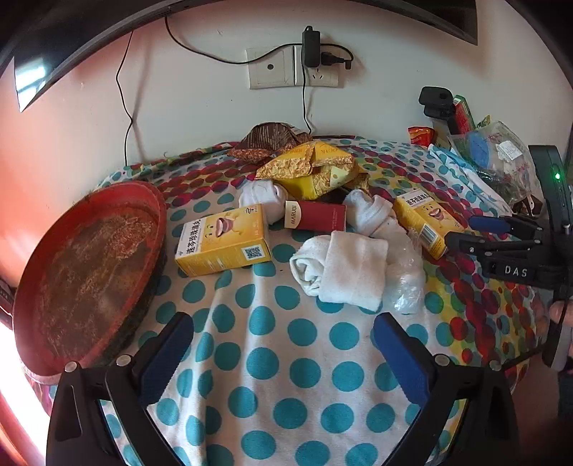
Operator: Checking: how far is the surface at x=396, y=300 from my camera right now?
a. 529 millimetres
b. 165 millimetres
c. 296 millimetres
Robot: b
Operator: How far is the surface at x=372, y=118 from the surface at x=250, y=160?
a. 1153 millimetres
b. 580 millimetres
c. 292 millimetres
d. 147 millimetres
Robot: c
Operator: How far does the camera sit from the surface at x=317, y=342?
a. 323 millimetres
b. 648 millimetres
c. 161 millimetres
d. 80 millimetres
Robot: c
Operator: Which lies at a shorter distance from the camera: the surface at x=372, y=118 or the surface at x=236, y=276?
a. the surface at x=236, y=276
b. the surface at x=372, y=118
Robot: a
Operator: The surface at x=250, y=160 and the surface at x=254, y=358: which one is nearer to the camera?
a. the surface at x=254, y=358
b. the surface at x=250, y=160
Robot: a
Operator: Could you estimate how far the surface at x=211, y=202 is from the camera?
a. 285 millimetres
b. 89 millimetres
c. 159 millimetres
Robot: a
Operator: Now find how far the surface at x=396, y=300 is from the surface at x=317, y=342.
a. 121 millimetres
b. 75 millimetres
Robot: b
